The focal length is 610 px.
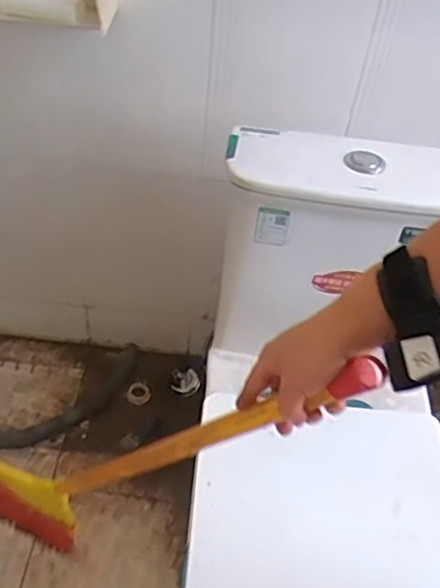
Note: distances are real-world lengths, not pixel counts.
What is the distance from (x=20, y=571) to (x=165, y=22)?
1.043 meters

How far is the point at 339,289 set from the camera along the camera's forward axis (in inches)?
37.09

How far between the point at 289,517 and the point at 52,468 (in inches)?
26.85

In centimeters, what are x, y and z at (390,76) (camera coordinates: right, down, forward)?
(31.6, -40.3, 111.7)

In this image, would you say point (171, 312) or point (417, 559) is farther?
point (171, 312)

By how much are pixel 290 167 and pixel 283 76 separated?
1.096ft

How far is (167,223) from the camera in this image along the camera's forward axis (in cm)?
132.6

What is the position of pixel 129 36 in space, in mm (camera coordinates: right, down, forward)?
(-150, -427, 990)

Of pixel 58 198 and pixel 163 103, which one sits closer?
pixel 163 103

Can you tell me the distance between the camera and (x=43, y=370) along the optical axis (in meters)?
1.503

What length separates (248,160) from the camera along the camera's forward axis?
33.08 inches

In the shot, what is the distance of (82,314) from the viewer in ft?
4.959

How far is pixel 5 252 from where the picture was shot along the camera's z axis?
137.1 centimetres

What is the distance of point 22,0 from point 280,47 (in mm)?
428

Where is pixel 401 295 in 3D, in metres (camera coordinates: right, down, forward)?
(0.130, 0.001, 0.436)

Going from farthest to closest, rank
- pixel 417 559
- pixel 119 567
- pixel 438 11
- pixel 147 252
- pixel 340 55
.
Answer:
pixel 147 252 > pixel 119 567 > pixel 340 55 > pixel 438 11 > pixel 417 559

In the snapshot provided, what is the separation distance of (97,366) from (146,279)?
30.0 cm

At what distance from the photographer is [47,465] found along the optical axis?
52.40 inches

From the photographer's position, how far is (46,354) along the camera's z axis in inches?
60.75

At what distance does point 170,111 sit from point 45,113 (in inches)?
9.59

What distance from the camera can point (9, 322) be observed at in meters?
1.509

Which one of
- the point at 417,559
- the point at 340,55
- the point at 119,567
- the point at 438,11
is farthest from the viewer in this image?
the point at 119,567

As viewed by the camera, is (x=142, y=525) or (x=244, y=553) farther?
(x=142, y=525)
